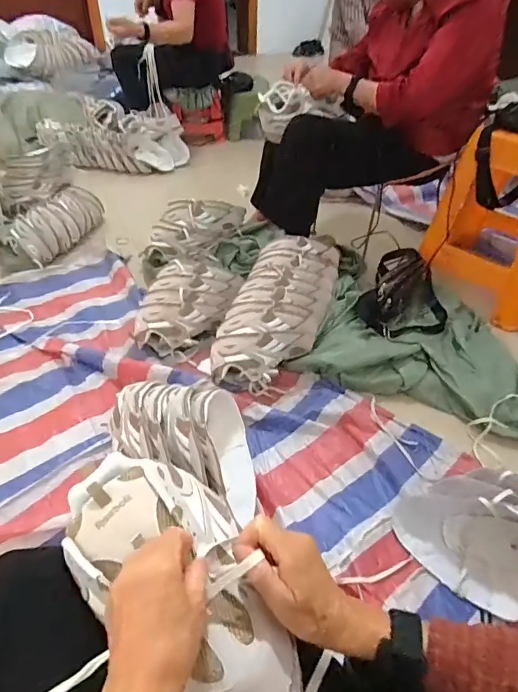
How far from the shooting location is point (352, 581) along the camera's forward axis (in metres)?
0.714

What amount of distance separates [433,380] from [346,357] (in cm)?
22.2

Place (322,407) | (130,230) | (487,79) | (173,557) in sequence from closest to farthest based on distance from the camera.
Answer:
(173,557) → (322,407) → (487,79) → (130,230)

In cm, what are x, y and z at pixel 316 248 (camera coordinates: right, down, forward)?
(16.5, -27.9, 124.4)

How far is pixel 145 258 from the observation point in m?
1.385

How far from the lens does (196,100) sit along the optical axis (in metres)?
2.049

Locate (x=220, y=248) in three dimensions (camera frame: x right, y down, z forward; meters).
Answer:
(-0.116, -0.296, 1.323)

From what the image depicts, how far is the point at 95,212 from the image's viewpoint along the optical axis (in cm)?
154.3

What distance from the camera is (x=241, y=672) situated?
0.326 meters

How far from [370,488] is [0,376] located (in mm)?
885

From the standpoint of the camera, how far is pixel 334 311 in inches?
45.32

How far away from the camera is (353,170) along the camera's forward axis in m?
1.299

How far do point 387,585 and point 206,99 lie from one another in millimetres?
2101

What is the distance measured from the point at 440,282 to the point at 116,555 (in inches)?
44.32

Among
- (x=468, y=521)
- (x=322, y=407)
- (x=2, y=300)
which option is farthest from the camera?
(x=2, y=300)

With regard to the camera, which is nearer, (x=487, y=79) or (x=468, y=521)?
(x=468, y=521)

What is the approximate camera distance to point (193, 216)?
1330mm

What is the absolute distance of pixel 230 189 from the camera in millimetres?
1723

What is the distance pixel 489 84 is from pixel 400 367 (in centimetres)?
76.5

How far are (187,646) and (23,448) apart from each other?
0.753 m

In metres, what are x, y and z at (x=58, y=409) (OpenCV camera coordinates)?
(-0.446, 0.141, 0.970)

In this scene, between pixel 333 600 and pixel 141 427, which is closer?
pixel 333 600
